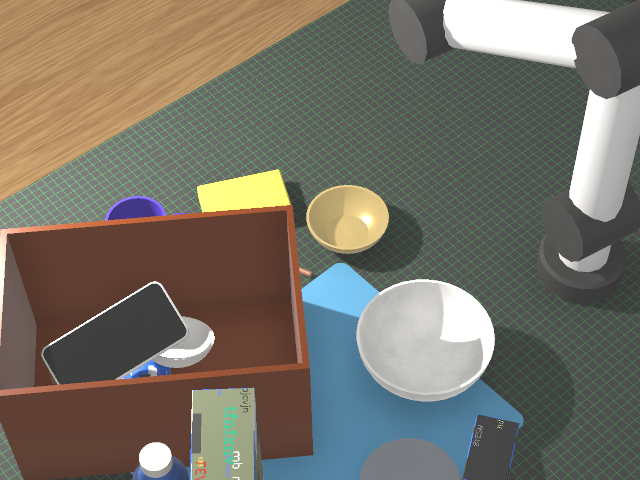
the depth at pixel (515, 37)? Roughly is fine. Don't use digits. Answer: one hundred thirty-two centimetres
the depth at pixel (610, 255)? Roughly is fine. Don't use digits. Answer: one hundred fifty-one centimetres
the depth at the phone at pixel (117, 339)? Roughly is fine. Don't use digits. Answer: one hundred thirty-seven centimetres
